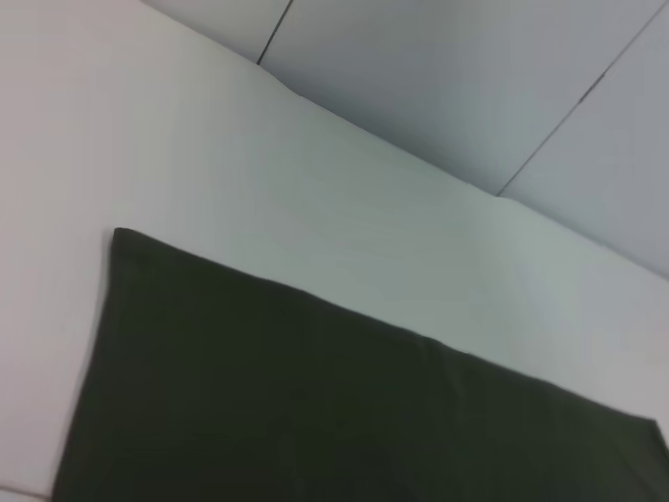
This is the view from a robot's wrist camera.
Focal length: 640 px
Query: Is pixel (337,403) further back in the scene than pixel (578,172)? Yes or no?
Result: no
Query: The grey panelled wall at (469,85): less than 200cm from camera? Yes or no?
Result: yes
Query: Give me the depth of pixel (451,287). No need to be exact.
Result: 61cm
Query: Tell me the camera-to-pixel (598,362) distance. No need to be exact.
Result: 66cm
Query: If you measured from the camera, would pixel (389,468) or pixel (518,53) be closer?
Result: pixel (389,468)
